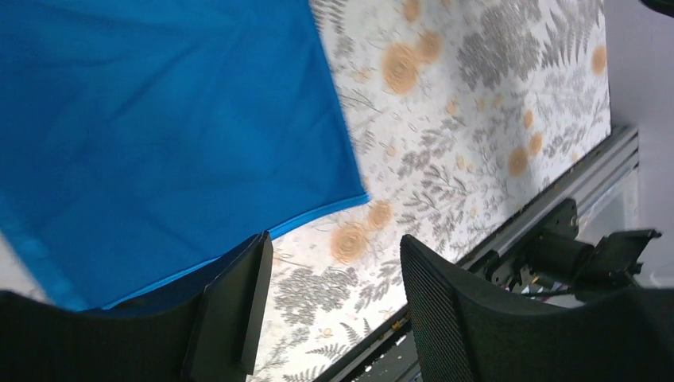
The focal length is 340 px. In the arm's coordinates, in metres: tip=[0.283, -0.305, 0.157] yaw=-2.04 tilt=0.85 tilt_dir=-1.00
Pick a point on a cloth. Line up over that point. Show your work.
Cloth: at (176, 150)
Going straight down, the gripper lands at: (245, 192)
Offset right in the image ≈ -0.048 m
Offset up in the image ≈ 0.034 m
Image right, in the arm's axes = (cos(yaw), sin(yaw)) = (cos(-2.04), sin(-2.04)) = (-0.452, -0.892)
Image up, in the arm's axes = (-sin(yaw), cos(yaw)) = (0.892, -0.452)
Move = offset right × image right + offset up × image up = -0.048 × (-0.452, -0.892) + 0.034 × (0.892, -0.452) = (0.052, 0.027) m
Target = tip + move = (0.283, -0.305) + (0.052, 0.027) = (0.335, -0.278) m
Distance to move = √(0.052² + 0.027²) = 0.059 m
Already lined up (within 0.02 m)? 0.059 ≥ 0.02, so no
